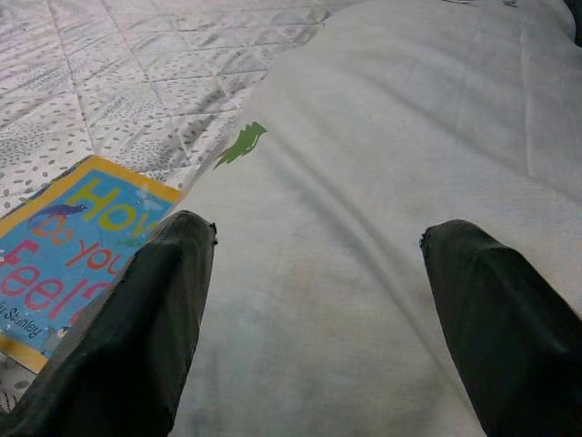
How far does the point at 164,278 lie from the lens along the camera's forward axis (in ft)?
0.22

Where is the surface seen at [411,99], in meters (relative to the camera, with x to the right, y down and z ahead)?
(0.068, -0.066, 0.208)

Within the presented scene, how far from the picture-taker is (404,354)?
13.7cm

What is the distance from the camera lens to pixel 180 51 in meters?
0.62

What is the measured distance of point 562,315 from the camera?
61mm

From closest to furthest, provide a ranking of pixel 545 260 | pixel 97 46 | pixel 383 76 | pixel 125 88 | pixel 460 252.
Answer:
pixel 460 252 < pixel 545 260 < pixel 383 76 < pixel 125 88 < pixel 97 46

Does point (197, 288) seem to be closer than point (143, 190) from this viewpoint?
Yes

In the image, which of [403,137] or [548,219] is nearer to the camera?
[548,219]

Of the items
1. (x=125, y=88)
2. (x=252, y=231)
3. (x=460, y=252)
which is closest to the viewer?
(x=460, y=252)

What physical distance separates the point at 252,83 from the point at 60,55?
297mm

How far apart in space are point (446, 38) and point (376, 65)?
6.1 cm

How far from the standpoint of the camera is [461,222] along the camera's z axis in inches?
3.73

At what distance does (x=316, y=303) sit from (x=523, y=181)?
9.9 cm

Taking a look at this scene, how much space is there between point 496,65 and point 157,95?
0.43 metres

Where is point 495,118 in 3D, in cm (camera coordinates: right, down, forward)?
(10.5, -5.1, 19.0)

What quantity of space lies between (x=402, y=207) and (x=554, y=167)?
0.07 meters

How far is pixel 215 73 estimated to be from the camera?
23.00 inches

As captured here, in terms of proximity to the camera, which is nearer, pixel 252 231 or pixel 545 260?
pixel 545 260

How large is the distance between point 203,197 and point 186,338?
147mm

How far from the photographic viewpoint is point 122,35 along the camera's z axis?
0.65 meters

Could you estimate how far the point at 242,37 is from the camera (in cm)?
69.3

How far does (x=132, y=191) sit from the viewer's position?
376 mm

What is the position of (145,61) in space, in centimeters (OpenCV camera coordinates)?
(-22.6, -24.6, 58.7)
